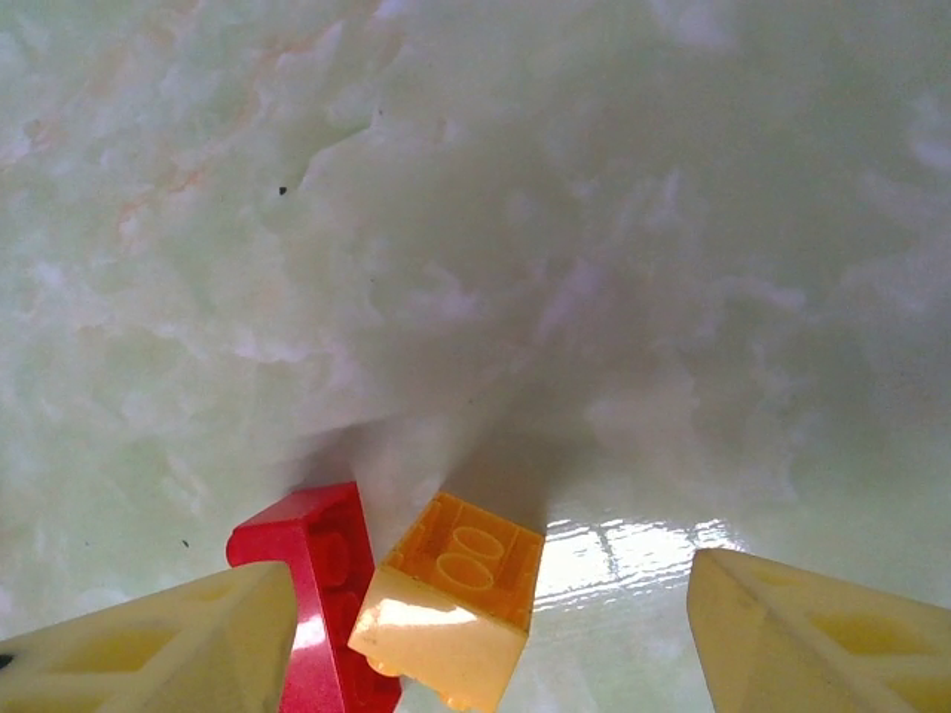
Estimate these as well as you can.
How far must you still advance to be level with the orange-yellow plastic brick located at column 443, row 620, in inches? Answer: 0.5
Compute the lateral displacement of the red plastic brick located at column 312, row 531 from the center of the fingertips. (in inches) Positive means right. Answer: -1.7
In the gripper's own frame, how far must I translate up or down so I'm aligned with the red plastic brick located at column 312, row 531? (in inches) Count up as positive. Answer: -1.0
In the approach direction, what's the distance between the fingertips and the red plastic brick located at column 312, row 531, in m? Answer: 0.042
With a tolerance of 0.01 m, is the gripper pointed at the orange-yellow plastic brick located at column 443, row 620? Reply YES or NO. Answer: NO.
